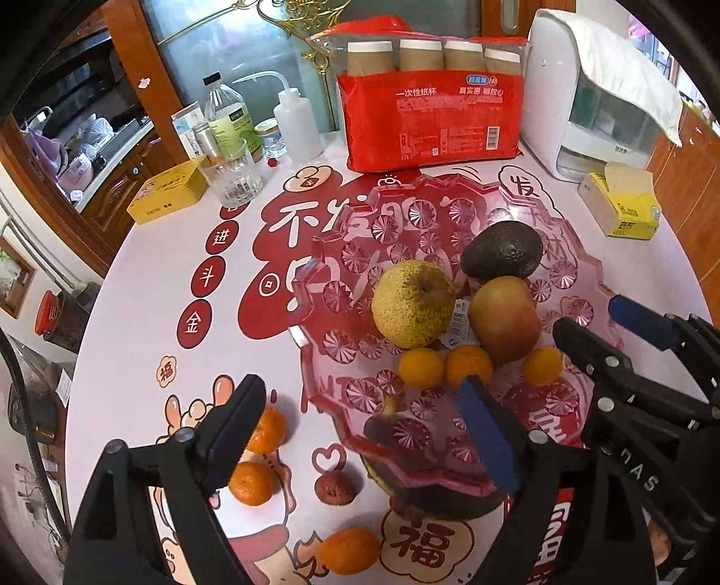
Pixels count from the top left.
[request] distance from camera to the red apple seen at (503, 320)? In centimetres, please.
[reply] About 18.3 centimeters
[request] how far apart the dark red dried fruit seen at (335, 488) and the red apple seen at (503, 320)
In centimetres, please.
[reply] About 17.5 centimeters
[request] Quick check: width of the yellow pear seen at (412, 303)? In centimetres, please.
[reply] About 6.2 centimeters
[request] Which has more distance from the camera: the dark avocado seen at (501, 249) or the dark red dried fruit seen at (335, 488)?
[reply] The dark avocado
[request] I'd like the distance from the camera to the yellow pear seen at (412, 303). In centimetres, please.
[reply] About 19.0 centimeters
